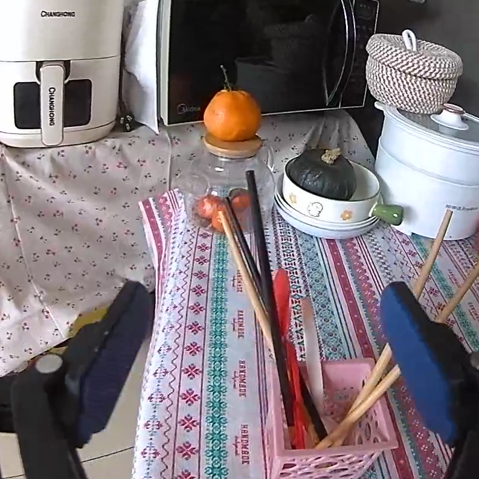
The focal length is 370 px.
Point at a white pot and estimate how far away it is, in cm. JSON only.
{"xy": [419, 191], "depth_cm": 53.1}
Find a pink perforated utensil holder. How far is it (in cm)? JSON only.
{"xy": [292, 469], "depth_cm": 19.3}
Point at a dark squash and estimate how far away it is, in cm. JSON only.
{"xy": [322, 172], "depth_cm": 52.3}
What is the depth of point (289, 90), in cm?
67.5
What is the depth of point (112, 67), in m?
0.554
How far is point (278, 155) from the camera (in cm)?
76.6
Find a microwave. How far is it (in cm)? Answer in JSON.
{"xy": [285, 38], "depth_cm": 61.3}
